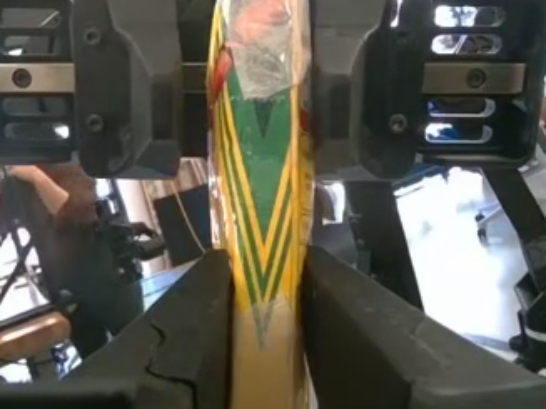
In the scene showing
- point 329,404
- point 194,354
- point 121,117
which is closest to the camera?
point 194,354

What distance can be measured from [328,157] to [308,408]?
55 millimetres

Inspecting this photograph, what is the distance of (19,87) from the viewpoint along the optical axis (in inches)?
6.52

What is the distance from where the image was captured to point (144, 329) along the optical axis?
7.0cm

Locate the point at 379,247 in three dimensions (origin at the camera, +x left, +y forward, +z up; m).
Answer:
(-0.095, 0.506, -0.039)

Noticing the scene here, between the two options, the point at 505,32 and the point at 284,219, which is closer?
the point at 284,219

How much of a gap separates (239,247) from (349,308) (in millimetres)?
22

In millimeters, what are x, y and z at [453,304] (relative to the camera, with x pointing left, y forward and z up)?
(-910, 2892, -508)

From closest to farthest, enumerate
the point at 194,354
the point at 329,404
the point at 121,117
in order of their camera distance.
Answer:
the point at 194,354 → the point at 329,404 → the point at 121,117

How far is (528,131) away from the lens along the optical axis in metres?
0.178

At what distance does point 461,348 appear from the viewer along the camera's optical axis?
0.227 feet

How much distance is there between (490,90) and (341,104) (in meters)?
0.083

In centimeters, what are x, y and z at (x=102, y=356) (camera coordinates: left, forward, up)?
(2.0, 6.3, -1.8)

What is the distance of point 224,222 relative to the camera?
9.6cm

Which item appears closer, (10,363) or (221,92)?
(221,92)

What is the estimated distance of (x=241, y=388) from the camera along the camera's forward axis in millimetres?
90

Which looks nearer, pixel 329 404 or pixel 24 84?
pixel 329 404

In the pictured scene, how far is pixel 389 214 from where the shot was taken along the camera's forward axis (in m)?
0.510

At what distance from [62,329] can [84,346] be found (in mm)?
117

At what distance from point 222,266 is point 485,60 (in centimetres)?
12.5

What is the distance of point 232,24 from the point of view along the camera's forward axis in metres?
0.097

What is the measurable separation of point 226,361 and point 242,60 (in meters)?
0.052

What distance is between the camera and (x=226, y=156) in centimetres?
9.5
